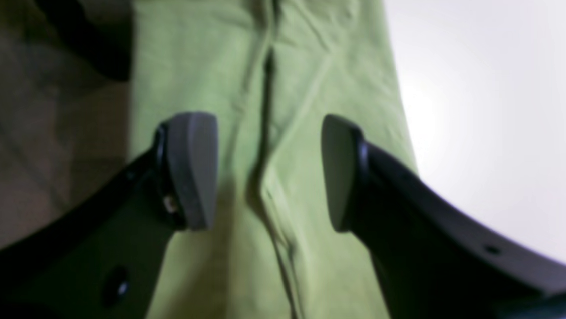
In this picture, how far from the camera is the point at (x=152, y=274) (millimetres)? 80 millimeters
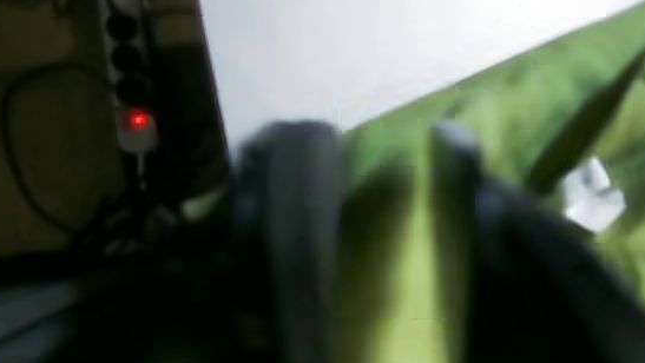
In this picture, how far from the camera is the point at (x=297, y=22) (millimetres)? 197 millimeters
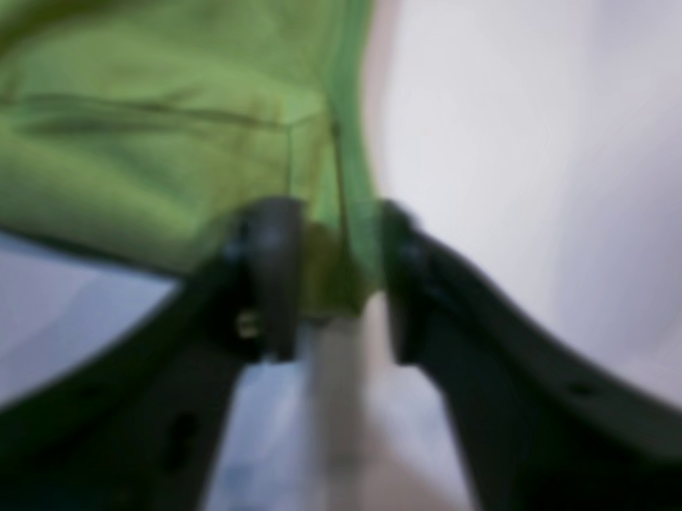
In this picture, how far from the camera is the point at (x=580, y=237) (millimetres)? 143 millimeters
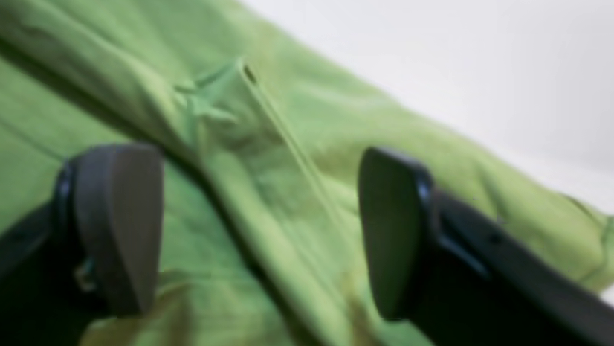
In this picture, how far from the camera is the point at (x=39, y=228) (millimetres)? 73 millimeters
